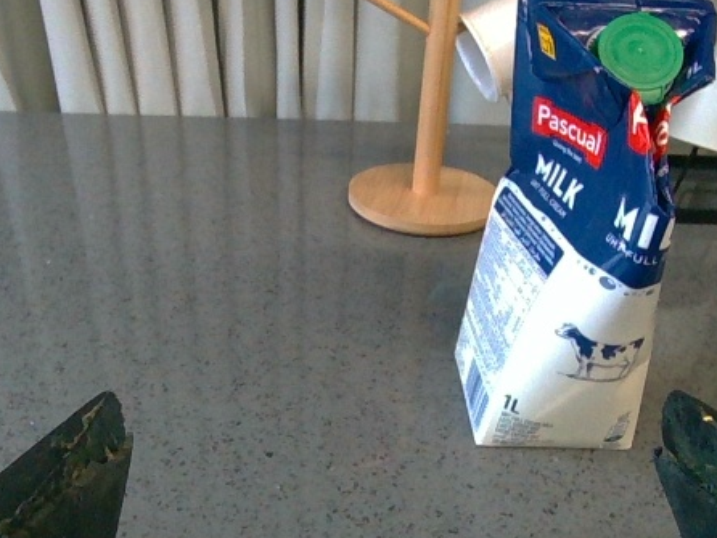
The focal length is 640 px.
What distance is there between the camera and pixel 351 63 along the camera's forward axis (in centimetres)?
70.8

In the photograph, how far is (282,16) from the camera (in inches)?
26.81

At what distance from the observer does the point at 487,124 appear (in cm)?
75.9

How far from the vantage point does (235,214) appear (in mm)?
513

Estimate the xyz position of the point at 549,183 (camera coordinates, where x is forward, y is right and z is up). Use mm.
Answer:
(276, 81, 36)

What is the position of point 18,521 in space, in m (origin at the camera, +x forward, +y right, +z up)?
(0.068, -0.037, -0.028)

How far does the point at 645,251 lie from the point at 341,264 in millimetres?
255

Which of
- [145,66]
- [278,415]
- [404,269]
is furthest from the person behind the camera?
[145,66]

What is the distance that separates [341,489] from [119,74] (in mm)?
587

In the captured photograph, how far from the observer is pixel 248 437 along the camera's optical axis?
30.2cm

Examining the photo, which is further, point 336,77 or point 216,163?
point 336,77

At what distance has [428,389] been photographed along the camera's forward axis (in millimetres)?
341

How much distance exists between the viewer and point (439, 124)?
0.503 metres

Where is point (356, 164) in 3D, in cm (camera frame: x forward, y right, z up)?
(62.5, -0.3, 10.2)

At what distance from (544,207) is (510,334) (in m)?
0.056

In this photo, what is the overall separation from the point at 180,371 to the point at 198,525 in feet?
0.334

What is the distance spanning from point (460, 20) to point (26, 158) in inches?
16.47

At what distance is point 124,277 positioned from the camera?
1.375ft

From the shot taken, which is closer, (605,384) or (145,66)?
(605,384)

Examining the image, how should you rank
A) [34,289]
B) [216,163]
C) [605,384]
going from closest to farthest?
[605,384], [34,289], [216,163]

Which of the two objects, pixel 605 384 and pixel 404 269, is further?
pixel 404 269

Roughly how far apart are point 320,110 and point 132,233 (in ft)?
1.084

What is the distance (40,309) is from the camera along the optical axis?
1.252 ft
